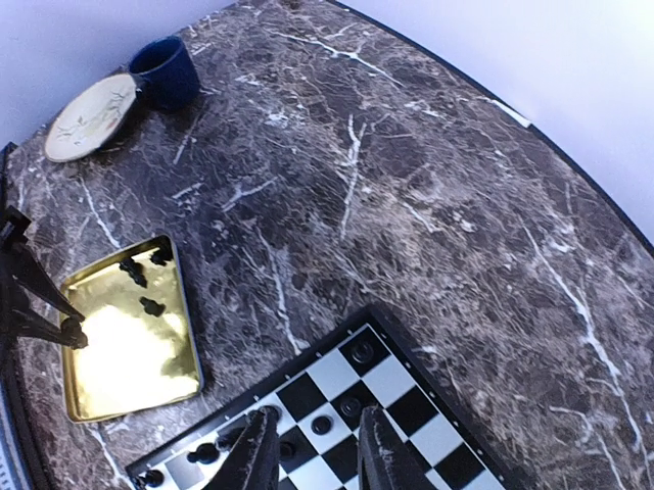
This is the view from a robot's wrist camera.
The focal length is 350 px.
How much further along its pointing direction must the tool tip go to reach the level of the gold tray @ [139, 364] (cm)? 16.2 centimetres more.
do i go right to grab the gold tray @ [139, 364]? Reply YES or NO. NO
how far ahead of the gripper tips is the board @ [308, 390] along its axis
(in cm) Estimated 12.7 centimetres.
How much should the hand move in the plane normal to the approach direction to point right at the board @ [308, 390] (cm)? The alignment correction needed for the board @ [308, 390] in the end effector's frame is 0.9 centimetres left and 13.2 centimetres down.
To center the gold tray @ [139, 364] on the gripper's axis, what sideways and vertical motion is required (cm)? It's 17.9 centimetres left and 15.2 centimetres down in the gripper's frame.
